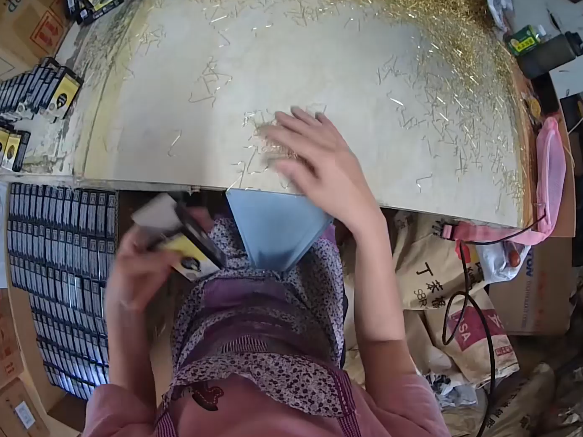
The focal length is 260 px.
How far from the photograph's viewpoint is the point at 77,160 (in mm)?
273

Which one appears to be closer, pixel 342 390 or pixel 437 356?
pixel 342 390

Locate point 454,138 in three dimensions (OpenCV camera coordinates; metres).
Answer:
(0.275, -0.133, 0.354)

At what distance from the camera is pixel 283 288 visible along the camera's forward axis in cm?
49.4

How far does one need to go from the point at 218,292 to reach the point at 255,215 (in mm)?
185

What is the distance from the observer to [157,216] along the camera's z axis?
0.222 metres

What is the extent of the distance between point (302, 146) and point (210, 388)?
271mm

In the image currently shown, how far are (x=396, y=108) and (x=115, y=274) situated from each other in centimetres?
43.1

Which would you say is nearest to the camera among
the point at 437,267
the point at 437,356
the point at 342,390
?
the point at 342,390

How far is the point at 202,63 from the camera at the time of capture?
0.301m

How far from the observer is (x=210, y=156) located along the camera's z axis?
11.96 inches

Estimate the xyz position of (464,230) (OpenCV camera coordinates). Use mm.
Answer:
(399, 27, 498)

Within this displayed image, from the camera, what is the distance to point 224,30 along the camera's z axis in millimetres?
304

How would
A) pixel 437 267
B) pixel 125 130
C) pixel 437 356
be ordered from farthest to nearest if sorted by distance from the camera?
1. pixel 437 356
2. pixel 437 267
3. pixel 125 130

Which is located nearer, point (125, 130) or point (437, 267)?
point (125, 130)

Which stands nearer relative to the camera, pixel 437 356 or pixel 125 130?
pixel 125 130

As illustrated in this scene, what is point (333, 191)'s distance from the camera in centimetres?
27.4

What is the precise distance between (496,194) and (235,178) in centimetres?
45.3

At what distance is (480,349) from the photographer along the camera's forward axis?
593 millimetres

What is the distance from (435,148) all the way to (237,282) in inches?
16.46

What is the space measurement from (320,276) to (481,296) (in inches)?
31.12

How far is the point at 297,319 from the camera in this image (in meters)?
0.412

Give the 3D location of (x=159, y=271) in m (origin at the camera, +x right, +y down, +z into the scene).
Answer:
(-0.143, 0.058, 0.250)
